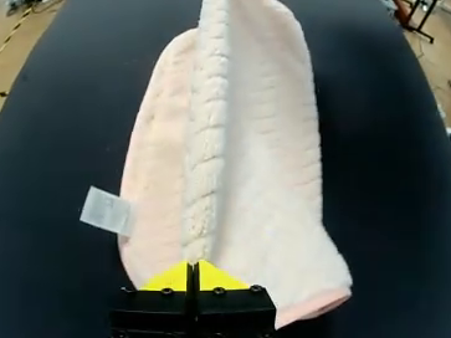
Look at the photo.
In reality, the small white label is 0.03 m wide.
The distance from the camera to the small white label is 0.24 m.
